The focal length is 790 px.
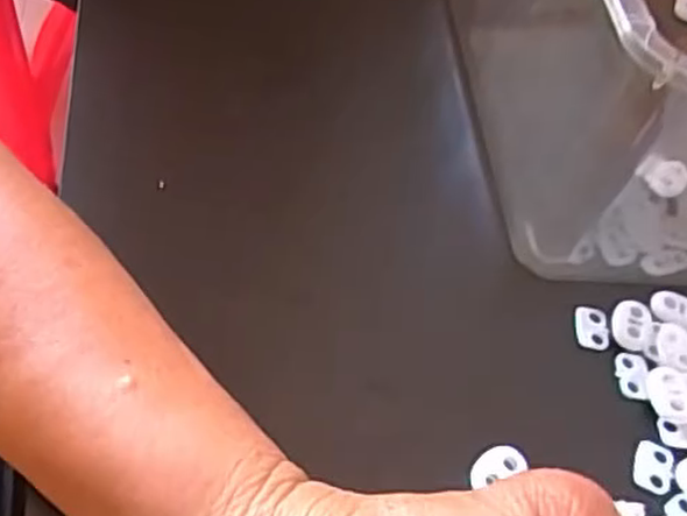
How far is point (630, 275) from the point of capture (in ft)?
1.20

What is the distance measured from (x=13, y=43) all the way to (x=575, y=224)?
35.37 inches

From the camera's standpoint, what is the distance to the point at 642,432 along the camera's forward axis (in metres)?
0.34

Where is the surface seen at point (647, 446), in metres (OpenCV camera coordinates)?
(0.111, 0.069, 0.331)

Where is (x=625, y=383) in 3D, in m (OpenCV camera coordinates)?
(0.109, 0.048, 0.345)

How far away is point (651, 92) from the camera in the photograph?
0.808ft

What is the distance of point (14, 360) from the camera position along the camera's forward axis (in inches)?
8.97

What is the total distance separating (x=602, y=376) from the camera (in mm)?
349

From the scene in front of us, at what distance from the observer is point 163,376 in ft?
0.76

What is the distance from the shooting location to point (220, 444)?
217 mm

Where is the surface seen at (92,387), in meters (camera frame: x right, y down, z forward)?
(-0.073, 0.037, 0.223)

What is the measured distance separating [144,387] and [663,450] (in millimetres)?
206

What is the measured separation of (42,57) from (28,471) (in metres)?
0.91

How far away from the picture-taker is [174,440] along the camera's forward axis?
21.6 centimetres

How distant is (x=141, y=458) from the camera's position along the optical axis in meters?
0.21
